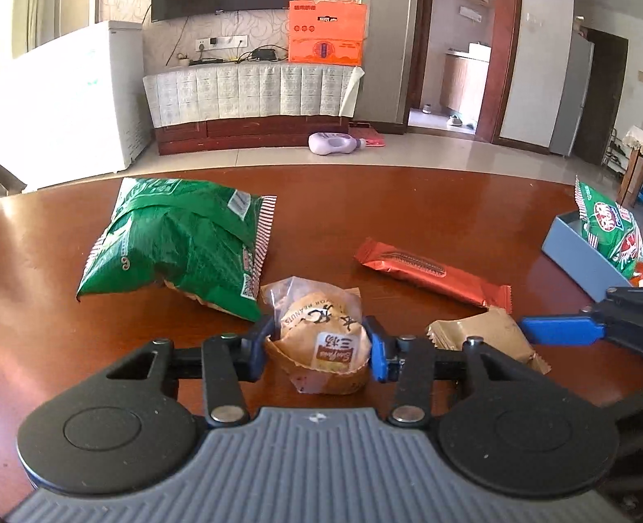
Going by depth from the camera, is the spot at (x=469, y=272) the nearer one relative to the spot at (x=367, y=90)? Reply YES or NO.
YES.
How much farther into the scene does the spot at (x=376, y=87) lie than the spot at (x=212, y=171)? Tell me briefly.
161.0 cm, approximately.
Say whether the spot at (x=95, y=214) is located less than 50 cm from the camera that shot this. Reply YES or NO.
YES.
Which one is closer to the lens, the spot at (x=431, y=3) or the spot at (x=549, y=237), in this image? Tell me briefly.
The closer one is the spot at (x=549, y=237).
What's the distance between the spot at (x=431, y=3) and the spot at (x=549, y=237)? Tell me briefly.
I'd say 391.6 cm.
